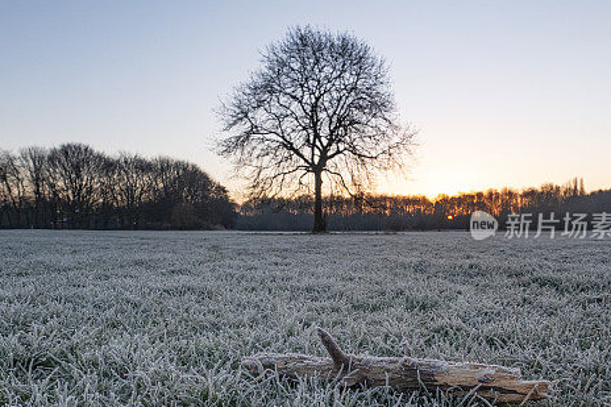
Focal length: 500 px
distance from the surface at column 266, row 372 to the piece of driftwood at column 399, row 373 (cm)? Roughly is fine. Somewhere around 24 centimeters.
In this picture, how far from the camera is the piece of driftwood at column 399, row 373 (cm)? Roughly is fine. The camera is 87 centimeters from the piece of driftwood at column 399, row 373.
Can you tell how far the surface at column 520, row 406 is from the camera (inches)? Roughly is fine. 32 inches, roughly.
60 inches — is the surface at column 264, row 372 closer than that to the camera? Yes
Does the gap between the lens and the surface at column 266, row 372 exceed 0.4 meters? Yes
